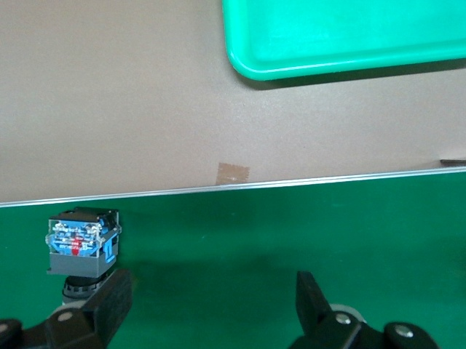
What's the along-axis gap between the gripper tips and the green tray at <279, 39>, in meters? 0.108 m
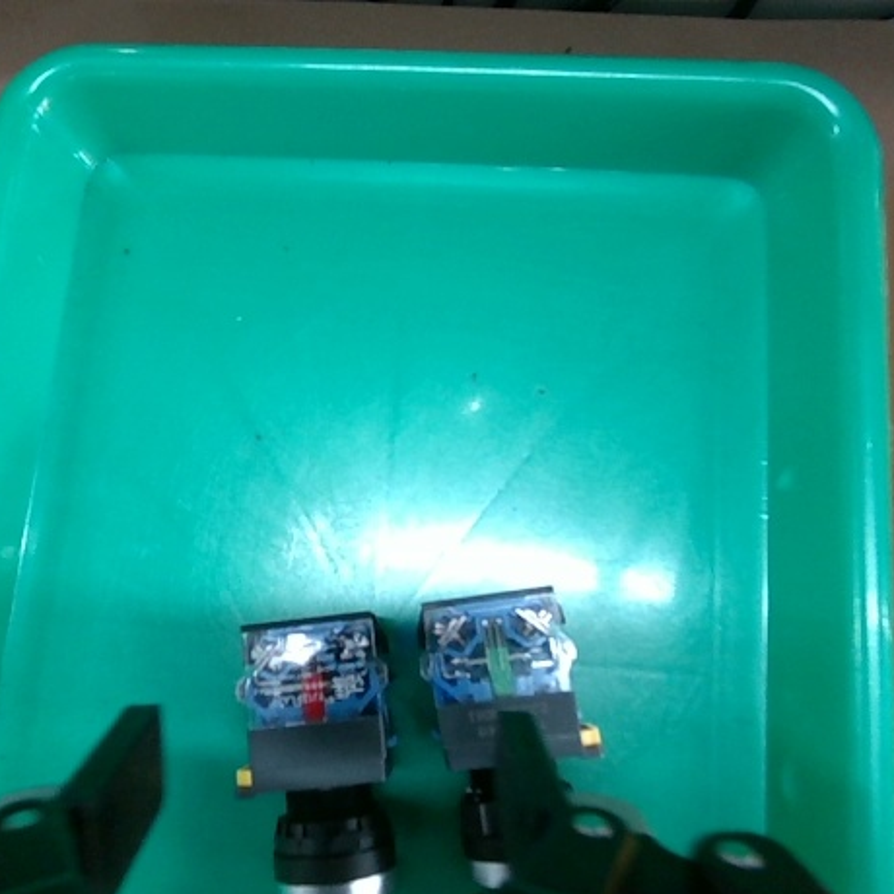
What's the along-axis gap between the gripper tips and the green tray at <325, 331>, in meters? 0.072 m
